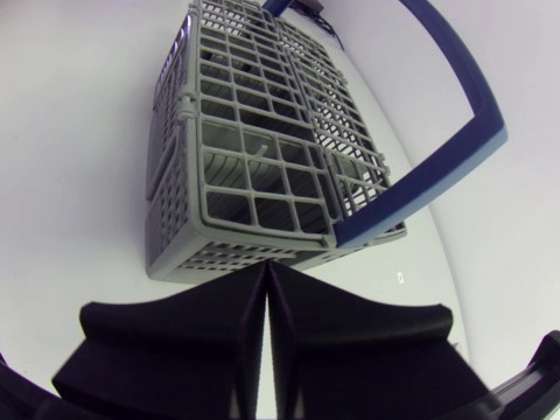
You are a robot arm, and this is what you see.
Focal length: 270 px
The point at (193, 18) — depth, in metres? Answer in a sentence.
The distance from the camera to the point at (193, 18) is 0.138m.
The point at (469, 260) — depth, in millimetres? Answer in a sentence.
Measured from the camera, the point at (469, 260) is 494mm away.
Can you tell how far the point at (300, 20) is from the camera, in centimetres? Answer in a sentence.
From the viewpoint of this photo, the point at (300, 20) is 64.8cm away.
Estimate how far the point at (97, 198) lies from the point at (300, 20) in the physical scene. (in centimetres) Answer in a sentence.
distance from the point at (300, 20) to the point at (97, 198) is roughly 76.6cm
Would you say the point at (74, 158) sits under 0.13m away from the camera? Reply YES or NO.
NO.
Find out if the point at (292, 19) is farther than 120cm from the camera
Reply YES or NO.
NO.
